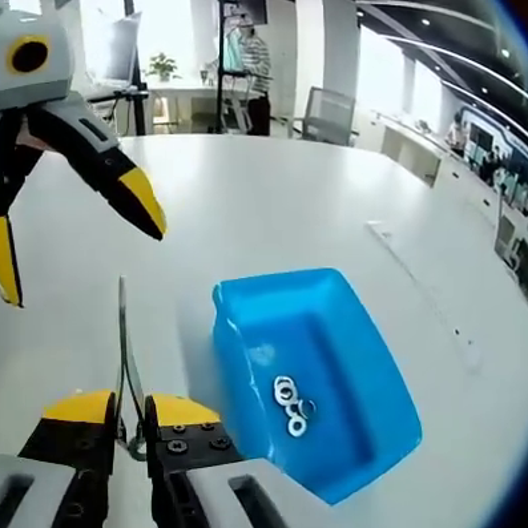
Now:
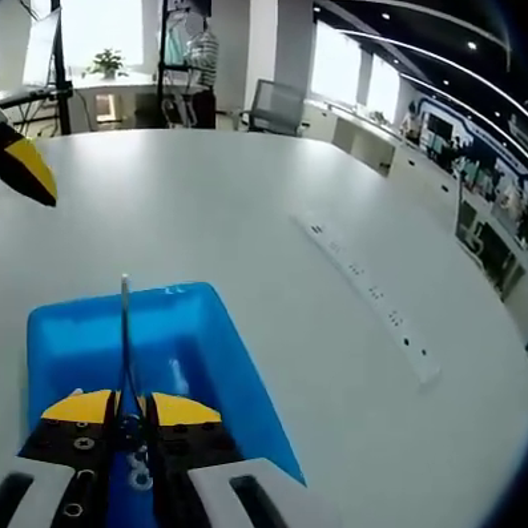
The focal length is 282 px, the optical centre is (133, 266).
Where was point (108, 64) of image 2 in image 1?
[163, 67]
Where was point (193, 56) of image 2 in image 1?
[247, 62]
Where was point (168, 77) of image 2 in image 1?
[226, 83]
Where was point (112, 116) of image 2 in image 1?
[166, 118]
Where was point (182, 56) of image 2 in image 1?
[241, 62]
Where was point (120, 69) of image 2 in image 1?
[174, 72]
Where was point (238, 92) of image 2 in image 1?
[288, 98]
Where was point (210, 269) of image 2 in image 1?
[315, 264]
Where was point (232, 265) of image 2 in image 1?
[330, 262]
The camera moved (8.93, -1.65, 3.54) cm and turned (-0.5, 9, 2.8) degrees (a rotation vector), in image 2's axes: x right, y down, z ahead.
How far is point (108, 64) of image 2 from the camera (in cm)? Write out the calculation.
In image 1: (163, 67)
Lens distortion: too large to triangulate
Depth ≈ 239.8 cm
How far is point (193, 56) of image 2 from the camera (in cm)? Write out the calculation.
In image 1: (247, 62)
Lens distortion: too large to triangulate
Depth ≈ 153.9 cm
